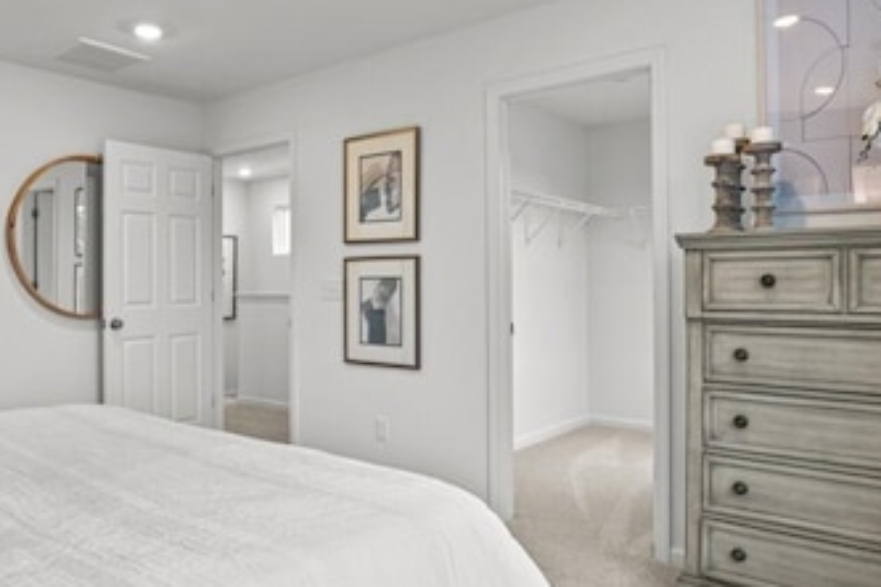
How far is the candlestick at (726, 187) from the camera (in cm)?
266.0
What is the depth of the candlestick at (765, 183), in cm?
256.1
